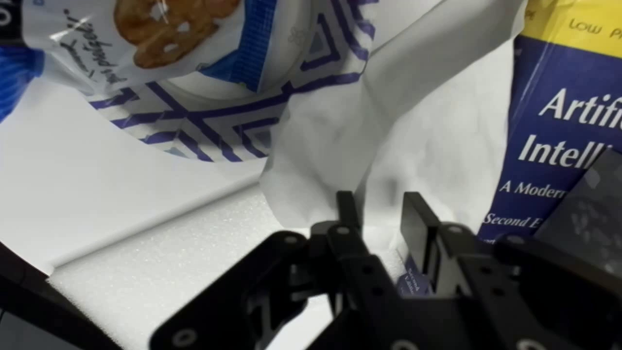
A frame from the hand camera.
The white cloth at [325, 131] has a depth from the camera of 16.9 centimeters.
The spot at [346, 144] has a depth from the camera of 17.0 centimeters.
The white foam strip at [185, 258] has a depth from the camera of 25.2 centimeters.
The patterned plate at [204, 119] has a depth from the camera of 19.6 centimeters.
